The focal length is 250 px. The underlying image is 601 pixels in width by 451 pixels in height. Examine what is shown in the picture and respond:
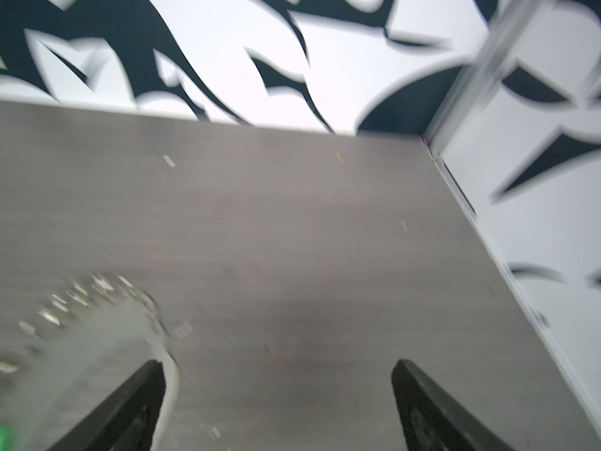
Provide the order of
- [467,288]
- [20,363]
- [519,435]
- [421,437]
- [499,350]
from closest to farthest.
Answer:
1. [421,437]
2. [20,363]
3. [519,435]
4. [499,350]
5. [467,288]

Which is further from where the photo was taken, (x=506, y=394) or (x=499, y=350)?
(x=499, y=350)

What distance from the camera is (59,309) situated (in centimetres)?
19.1

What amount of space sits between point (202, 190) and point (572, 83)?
0.446 metres

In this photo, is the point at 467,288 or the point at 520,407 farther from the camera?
the point at 467,288

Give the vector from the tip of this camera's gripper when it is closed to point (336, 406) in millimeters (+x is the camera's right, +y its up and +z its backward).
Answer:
(35, -75, -97)

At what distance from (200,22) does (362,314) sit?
1.334ft

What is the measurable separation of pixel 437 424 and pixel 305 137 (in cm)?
38.7

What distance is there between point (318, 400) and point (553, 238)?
13.07 inches

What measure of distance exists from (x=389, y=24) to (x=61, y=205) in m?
0.468

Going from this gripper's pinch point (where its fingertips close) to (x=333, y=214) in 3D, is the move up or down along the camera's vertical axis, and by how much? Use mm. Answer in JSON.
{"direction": "up", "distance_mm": 64}

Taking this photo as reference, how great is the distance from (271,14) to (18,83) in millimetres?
408

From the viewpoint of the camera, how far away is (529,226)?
13.80 inches

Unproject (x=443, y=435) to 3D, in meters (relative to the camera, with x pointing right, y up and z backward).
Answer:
(0.037, -0.051, -0.068)

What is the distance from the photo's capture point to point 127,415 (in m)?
0.059

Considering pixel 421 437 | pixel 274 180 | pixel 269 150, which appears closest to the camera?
pixel 421 437

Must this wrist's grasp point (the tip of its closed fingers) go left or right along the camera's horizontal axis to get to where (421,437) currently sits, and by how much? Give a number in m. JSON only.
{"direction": "right", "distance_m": 0.046}

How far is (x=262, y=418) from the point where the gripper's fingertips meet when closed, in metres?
0.115

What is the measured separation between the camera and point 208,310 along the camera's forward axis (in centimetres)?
21.4

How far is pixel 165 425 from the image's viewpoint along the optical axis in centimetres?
7.8

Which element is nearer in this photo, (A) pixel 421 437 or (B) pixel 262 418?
(A) pixel 421 437

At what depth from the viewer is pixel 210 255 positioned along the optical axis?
0.248 m

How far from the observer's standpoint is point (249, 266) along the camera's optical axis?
0.248 m

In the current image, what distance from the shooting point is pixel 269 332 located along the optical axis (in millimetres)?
213

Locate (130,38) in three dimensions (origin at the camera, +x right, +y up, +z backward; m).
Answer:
(-0.243, 0.250, -0.344)

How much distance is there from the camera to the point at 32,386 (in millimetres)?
160

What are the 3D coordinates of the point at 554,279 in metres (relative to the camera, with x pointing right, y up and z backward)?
(0.294, -0.059, -0.318)
